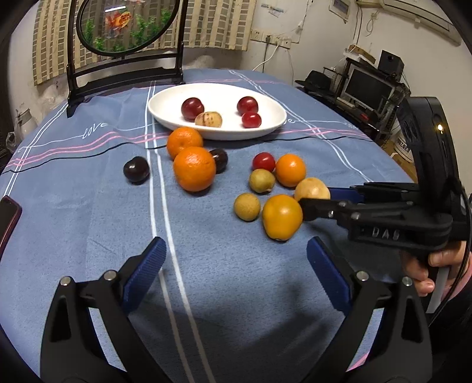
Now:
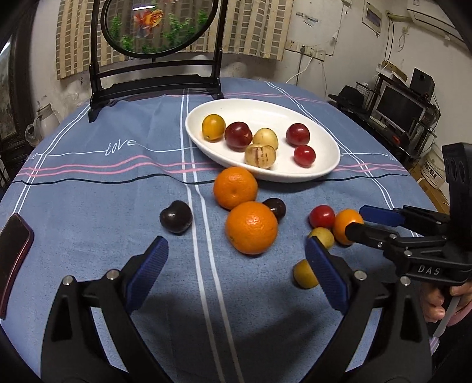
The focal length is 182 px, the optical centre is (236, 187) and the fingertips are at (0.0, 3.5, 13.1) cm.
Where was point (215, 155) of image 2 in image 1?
[169, 121]
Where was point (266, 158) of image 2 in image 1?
[212, 120]
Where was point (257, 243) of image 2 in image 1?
[196, 175]
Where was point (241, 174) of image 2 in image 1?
[187, 130]
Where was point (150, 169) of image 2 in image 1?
[118, 140]
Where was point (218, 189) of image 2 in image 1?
[169, 144]
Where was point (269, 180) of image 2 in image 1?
[216, 138]
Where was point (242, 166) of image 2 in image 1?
[190, 126]
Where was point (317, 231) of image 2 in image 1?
[256, 172]
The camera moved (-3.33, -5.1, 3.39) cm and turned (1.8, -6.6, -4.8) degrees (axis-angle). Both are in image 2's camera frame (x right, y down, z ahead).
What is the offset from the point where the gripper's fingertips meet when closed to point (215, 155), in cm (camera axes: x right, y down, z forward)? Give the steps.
Same point in image 1: (169, 121)
Lens distortion: too large to triangulate
Depth ≈ 19.6 cm
Right of the camera = (x − centre x) × depth ÷ focal length = (215 − 236) × 19.6 ÷ 182 = -2.3 cm
Down from the camera = (y − centre y) × depth ÷ focal length = (155 − 187) × 19.6 ÷ 182 = -3.4 cm
Offset = (right, down, depth) − fingertips = (-2.3, -3.4, 19.6) − (0.0, 3.5, 13.1) = (-2.3, -6.9, 6.5) cm
Would the fingertips close on that exact spot? no
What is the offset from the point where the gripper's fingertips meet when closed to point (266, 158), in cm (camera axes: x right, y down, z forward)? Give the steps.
Same point in image 1: (212, 120)
Lens distortion: too large to triangulate
Depth ≈ 20.8 cm
Right of the camera ≈ 3.6 cm
Down from the camera ≈ -3.4 cm
Offset = (right, down, depth) − fingertips = (3.6, -3.4, 20.8) − (0.0, 3.5, 13.1) = (3.6, -6.9, 7.7) cm
Would the fingertips close on that exact spot? no
